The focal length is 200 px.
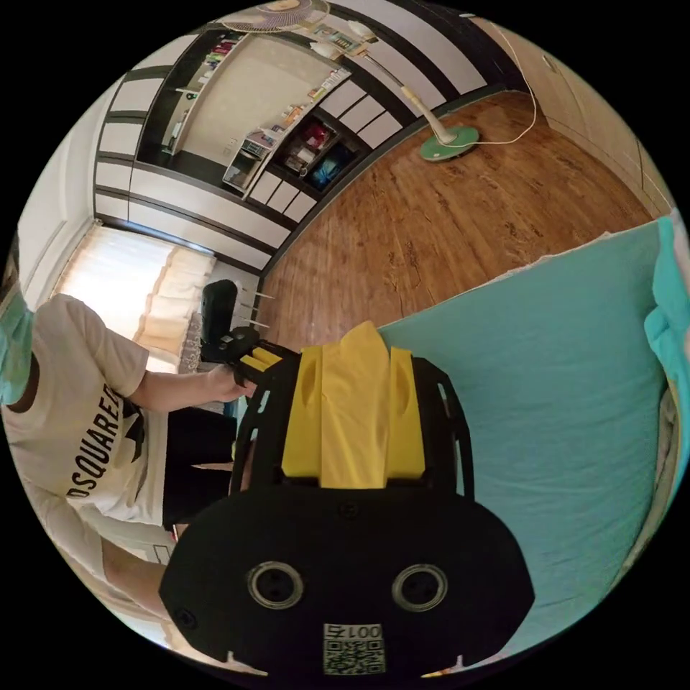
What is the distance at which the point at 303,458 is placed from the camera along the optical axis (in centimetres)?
6.3

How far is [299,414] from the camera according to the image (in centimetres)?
7.7

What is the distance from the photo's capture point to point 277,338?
2463 millimetres

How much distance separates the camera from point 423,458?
0.062 metres

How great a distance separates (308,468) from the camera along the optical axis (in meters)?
0.060

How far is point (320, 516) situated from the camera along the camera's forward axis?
4.3 cm

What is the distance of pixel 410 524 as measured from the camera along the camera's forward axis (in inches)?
1.59

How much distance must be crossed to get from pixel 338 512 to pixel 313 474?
0.058 ft

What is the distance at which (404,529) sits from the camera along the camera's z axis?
0.039m

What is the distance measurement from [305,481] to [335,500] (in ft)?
0.054

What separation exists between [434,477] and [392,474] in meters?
0.014

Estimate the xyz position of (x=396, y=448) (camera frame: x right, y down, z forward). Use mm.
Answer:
(17, 33, 66)

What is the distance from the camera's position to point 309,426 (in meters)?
0.073

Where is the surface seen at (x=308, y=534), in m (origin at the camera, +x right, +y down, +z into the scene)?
(-0.010, 0.045, 0.039)

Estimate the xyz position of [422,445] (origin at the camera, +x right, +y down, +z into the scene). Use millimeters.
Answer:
(27, 33, 66)

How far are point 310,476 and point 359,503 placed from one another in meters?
0.020

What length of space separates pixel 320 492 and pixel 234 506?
2.6 centimetres
